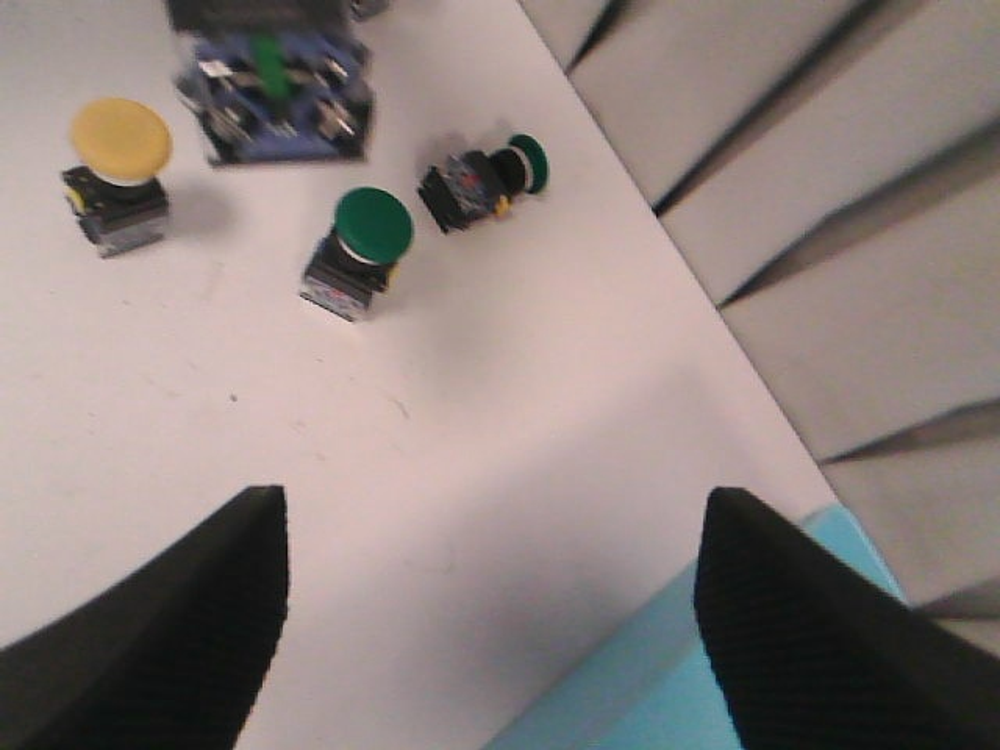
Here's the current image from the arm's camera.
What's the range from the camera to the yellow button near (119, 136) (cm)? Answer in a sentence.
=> It's about 31.9 cm away.
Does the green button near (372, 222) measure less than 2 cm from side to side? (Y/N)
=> N
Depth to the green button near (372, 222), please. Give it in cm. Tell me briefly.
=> Depth: 36.3 cm.
